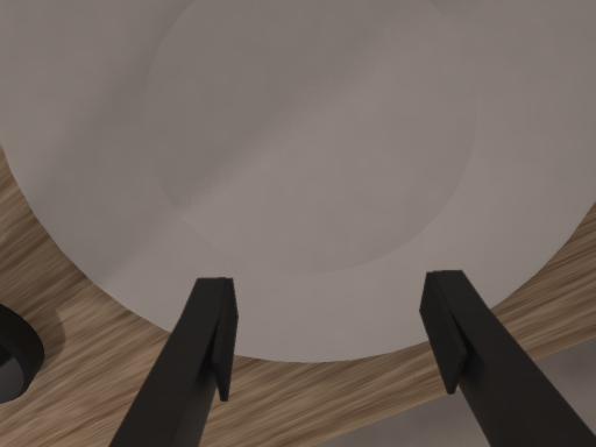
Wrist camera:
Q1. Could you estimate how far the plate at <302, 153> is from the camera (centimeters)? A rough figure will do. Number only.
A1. 20

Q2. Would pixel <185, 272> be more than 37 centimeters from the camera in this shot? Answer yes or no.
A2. No

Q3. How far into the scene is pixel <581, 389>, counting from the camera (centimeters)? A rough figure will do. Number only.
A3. 53

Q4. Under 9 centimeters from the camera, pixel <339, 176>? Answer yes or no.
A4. No

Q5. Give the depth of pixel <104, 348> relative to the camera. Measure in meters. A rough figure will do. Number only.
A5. 0.29

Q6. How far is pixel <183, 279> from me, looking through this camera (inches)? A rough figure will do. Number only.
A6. 9

